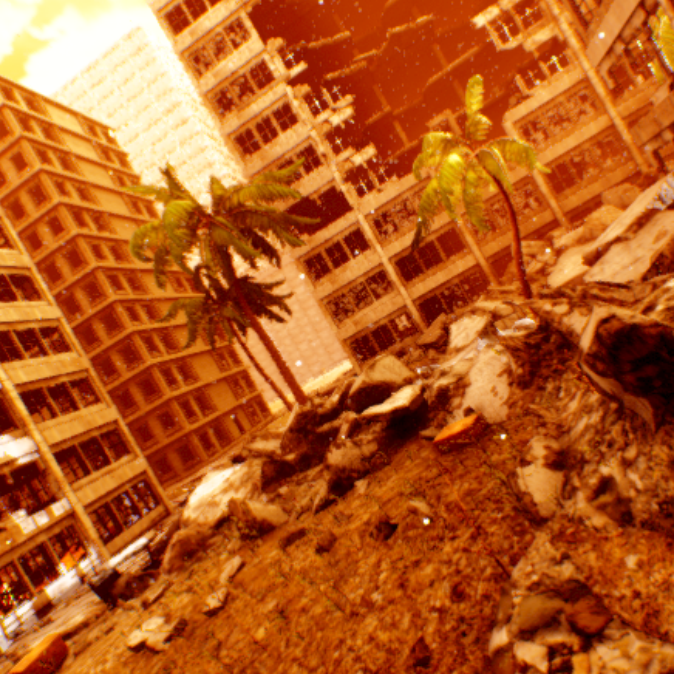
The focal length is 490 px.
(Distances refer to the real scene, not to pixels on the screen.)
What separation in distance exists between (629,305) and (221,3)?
35.1m

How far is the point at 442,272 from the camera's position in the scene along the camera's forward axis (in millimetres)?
29924

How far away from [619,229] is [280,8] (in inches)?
1158

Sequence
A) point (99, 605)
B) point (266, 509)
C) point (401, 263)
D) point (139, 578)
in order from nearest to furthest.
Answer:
point (266, 509) < point (99, 605) < point (139, 578) < point (401, 263)

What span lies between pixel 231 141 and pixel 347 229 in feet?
30.9

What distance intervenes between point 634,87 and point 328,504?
100 feet

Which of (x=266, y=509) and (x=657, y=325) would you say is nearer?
(x=657, y=325)

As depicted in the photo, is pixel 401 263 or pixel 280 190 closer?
pixel 280 190

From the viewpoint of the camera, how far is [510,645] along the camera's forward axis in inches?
119

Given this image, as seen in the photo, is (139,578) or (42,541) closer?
(139,578)

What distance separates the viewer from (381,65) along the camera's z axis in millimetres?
34504

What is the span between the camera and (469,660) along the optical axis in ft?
10.6

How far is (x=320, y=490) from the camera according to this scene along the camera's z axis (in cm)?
715

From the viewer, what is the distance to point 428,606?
3.77m

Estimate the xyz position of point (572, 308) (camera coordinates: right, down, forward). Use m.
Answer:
(2.51, -0.30, 5.12)

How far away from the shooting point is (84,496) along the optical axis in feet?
72.5

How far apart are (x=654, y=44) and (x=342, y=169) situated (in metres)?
19.9

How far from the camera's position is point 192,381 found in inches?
1765

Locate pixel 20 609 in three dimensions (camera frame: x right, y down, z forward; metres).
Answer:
(-10.91, 9.49, 17.68)

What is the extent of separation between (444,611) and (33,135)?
5090 centimetres

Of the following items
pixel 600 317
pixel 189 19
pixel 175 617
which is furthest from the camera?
pixel 189 19

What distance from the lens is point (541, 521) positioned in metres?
3.70

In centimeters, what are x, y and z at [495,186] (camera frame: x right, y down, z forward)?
(666, -628, 2039)
